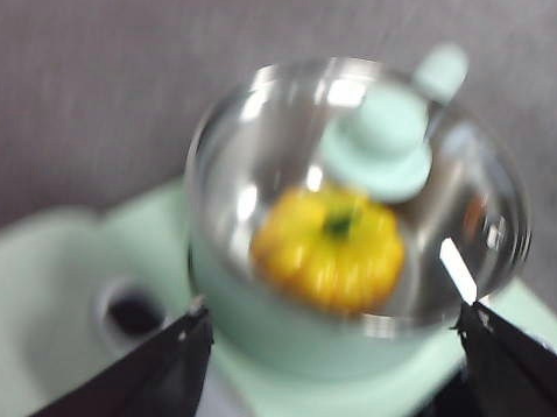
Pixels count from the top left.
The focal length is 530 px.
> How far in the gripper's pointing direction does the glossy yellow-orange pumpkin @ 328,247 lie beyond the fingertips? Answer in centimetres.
Around 11.5 centimetres forward.
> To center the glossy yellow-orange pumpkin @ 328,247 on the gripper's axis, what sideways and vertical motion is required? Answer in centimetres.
Shift 0.6 centimetres left and 3.8 centimetres down.
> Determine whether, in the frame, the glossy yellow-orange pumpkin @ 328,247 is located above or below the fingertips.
The glossy yellow-orange pumpkin @ 328,247 appears above the fingertips in the frame.
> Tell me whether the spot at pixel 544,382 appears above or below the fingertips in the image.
In the image, the spot at pixel 544,382 is below the fingertips.
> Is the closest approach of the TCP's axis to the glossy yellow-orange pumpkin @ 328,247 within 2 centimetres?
No.
